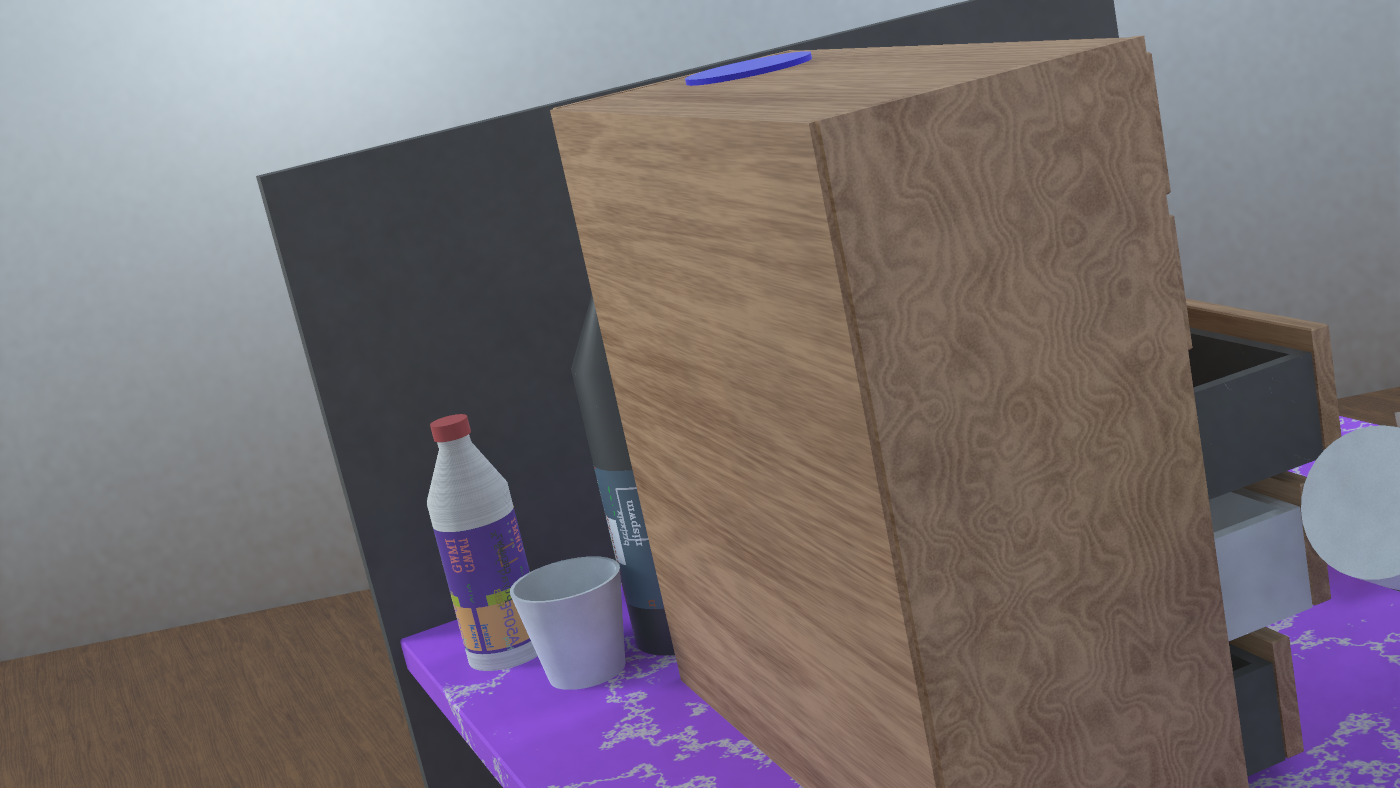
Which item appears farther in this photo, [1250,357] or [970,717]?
[1250,357]

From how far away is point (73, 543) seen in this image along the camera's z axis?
14.204 feet

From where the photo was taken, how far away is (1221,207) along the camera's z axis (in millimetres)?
4098

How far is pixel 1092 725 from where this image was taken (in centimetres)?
92.3

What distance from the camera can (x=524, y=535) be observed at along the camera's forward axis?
5.031ft

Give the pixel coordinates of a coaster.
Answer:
[748,68]

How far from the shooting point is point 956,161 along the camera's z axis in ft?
2.740

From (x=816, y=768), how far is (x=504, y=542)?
0.399 metres

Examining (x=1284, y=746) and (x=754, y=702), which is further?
(x=754, y=702)

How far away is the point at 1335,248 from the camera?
412.2cm

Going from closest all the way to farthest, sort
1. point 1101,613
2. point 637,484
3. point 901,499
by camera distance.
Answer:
point 901,499
point 1101,613
point 637,484

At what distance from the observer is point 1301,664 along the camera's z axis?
3.674 feet

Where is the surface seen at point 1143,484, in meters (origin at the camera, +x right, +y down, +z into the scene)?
(0.234, 0.048, 0.909)

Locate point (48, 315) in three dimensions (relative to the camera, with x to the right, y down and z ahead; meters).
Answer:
(-1.581, -0.191, 4.176)

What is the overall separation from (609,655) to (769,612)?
0.948ft

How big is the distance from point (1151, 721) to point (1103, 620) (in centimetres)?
7.0

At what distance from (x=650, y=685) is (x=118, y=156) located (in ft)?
10.431

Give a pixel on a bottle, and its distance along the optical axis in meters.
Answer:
(478, 548), 1.363 meters

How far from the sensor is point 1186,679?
942mm
